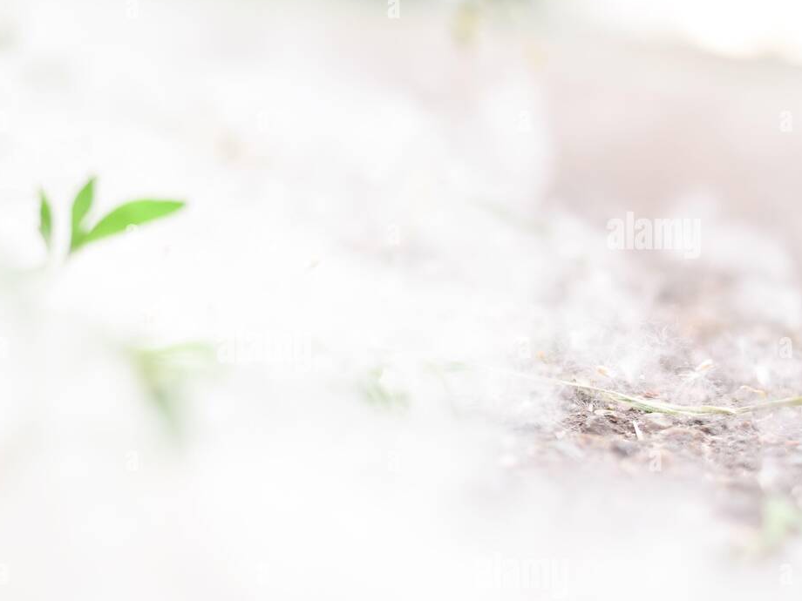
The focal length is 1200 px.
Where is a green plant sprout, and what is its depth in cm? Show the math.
Location: (105, 224)
Edges: (40, 224), (184, 205)
Apparent size = sqrt((184 - 40)**2 + (224 - 205)**2) = 145 px
True size ~ 3.5 cm
Distance = focal length * true size / apparent size = 1200 * 3.5 / 145 = 29.0 cm
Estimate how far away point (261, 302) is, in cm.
33.2
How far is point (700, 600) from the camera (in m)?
0.281
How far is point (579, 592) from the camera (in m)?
0.282
